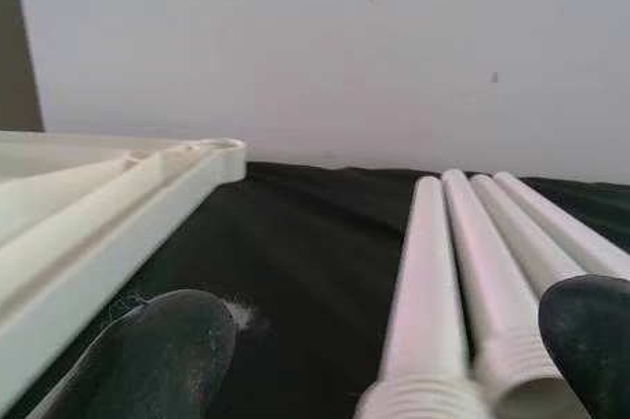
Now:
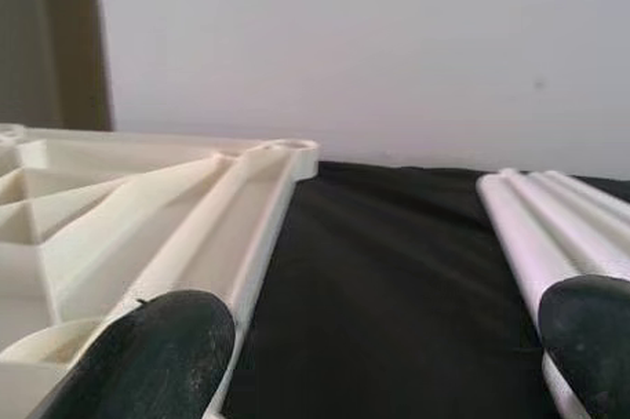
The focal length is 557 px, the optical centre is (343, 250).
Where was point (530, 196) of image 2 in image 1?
[458, 198]
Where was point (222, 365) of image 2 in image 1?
on the gripper
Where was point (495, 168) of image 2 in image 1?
[441, 170]
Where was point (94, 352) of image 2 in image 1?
on the gripper
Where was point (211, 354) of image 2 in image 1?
on the gripper
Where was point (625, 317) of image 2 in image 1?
on the gripper
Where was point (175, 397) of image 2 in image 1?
on the gripper
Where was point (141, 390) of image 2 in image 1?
on the gripper
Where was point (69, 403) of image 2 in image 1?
on the gripper
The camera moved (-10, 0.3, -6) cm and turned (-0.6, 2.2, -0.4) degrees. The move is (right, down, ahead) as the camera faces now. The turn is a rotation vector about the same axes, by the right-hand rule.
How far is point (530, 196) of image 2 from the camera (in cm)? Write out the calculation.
Match in image 1: (458, 198)
Lens distortion: small
Without the rotation = (458, 198) rotated by (0.6, -2.2, 0.4) degrees = (436, 193)
Parallax in x = 436 - 530 = -94 px
Pixels from centre = 436 - 343 = 93 px
Depth = (focal length * move right - pixels from centre * move ahead) / parallax = (557 * (-10) - 93 * (-6)) / (-94) = (-5570 - (-558)) / (-94) = -5012 / (-94) = 53.3 cm
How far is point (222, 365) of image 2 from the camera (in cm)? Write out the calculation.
Match in image 1: it moves with the camera, so can't triangulate
Estimated depth: about 9.5 cm
